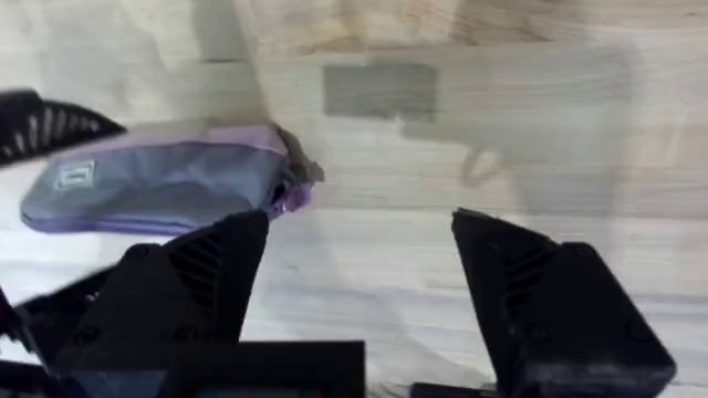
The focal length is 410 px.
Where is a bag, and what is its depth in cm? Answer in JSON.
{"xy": [151, 184], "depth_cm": 29.8}
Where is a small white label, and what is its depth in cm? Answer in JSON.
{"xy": [74, 177], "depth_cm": 32.9}
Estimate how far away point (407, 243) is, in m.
0.369
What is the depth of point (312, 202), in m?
0.365
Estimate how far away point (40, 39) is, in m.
0.331
